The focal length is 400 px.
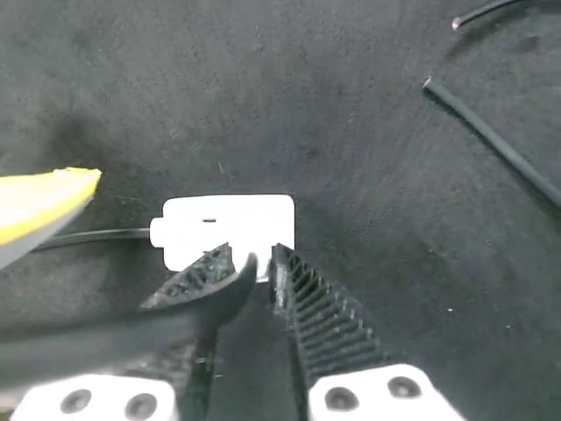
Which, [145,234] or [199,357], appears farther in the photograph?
[145,234]

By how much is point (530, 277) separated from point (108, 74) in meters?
0.193

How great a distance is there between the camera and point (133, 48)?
0.169 meters

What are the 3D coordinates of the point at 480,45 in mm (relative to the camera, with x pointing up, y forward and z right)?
(64, 159, 82)

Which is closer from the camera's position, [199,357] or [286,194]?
[199,357]

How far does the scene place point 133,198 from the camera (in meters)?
0.170

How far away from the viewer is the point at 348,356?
8.8 centimetres

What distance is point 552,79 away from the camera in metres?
0.158

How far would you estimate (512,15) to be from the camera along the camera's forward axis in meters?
0.158

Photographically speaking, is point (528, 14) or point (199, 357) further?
point (528, 14)

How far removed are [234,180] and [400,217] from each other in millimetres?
70

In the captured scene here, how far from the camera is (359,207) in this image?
0.164 metres

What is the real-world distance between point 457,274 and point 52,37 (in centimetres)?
19.7

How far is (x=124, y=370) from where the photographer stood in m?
0.078

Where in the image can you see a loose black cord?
(500, 149)

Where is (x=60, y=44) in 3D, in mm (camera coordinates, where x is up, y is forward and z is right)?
(69, 171, -92)

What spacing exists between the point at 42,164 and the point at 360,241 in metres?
0.140

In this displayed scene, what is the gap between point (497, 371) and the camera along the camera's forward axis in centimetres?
16.2
